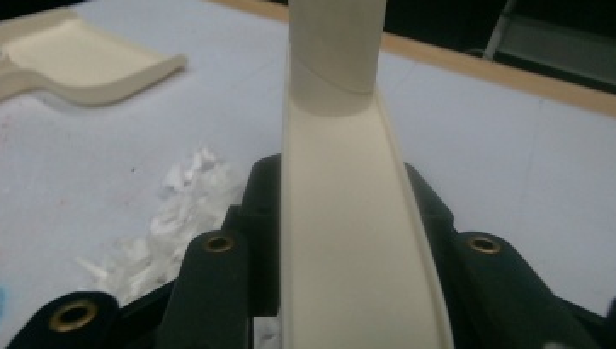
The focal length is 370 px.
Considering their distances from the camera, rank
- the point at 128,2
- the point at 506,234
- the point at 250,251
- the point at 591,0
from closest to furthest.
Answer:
the point at 250,251
the point at 506,234
the point at 128,2
the point at 591,0

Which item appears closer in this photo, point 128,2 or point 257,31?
point 257,31

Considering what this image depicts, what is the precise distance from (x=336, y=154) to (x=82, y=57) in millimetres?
348

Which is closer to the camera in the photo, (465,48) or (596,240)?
(596,240)

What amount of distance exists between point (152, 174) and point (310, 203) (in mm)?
185

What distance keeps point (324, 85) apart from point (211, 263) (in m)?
0.058

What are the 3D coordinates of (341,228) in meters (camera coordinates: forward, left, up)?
(0.077, -0.007, -0.011)

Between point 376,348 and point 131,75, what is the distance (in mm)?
295

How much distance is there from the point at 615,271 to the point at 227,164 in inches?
9.33

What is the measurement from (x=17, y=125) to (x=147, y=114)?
90 mm

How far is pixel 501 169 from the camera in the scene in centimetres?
26.6

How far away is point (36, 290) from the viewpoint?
0.173 meters

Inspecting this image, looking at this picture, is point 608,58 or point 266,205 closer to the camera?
point 266,205

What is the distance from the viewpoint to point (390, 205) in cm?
8.1

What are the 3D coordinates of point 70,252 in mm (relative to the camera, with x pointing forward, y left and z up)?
(190, 124, -41)

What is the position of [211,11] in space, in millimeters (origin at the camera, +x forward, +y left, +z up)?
(451, 118, 201)

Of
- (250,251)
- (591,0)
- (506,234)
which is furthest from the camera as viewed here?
(591,0)

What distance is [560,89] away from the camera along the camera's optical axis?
39.4 cm

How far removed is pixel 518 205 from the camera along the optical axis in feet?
0.790

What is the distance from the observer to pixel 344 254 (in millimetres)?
73

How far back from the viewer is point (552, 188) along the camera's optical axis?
25.5 cm

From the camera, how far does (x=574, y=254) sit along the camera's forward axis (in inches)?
8.47

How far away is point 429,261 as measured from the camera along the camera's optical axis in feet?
0.233
